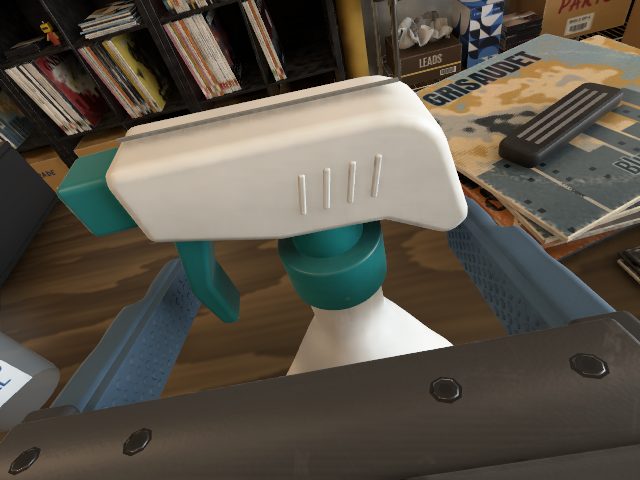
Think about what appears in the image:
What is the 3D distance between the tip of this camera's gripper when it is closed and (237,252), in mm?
314

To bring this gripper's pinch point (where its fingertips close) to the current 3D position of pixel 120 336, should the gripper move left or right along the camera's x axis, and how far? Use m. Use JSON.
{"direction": "left", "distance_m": 0.059}

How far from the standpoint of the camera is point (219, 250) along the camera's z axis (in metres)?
0.46

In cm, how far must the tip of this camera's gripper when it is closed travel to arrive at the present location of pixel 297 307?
23.3

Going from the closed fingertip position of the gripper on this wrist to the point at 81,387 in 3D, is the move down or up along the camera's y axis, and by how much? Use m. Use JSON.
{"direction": "down", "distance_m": 0.034}

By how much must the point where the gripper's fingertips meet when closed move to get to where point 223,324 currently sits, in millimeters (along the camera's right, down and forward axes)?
(-98, 83, 228)

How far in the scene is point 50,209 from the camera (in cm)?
61.5

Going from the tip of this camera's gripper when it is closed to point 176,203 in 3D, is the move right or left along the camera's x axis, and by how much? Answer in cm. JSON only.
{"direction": "left", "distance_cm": 3.2}

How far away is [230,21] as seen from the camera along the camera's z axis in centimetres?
174.5

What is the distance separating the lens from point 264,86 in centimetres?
161.2

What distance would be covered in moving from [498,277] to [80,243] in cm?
58.8

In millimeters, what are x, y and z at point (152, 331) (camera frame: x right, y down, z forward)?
(-53, 29, 118)

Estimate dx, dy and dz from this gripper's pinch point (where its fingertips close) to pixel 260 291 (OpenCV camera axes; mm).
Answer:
(-63, 52, 248)

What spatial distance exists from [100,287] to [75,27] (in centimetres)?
154.0

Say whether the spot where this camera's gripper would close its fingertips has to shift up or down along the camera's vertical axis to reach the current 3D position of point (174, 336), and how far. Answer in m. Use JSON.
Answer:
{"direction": "down", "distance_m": 0.029}

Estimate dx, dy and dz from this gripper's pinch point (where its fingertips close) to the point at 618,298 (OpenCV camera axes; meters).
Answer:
(0.252, 0.045, 0.158)

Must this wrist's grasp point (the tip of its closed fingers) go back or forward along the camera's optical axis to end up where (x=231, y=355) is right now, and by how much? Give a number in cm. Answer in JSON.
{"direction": "forward", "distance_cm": 20.1}

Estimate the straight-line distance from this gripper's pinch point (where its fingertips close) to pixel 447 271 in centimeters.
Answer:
25.0

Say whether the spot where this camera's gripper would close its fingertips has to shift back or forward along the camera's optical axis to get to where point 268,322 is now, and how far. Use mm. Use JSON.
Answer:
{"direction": "forward", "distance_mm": 218}

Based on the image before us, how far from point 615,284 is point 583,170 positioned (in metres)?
0.12
